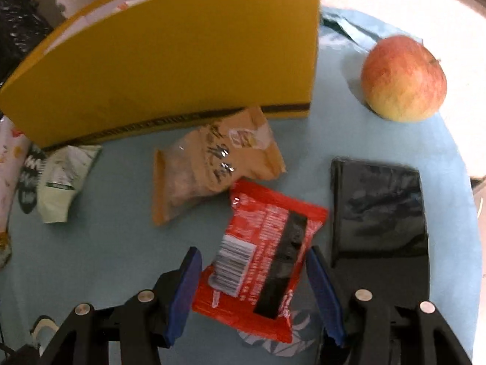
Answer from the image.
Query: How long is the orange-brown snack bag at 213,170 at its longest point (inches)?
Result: I make the orange-brown snack bag at 213,170 about 3.4 in.
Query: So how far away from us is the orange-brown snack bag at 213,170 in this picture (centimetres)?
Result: Looks like 13.7 cm.
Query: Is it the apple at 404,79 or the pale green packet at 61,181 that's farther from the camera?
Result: Farther: the pale green packet
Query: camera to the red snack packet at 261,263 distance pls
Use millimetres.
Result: Close to 117 mm.
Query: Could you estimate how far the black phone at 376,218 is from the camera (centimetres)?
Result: That's 13.5 cm.
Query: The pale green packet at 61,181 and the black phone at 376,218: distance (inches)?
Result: About 10.2 in, straight-line.
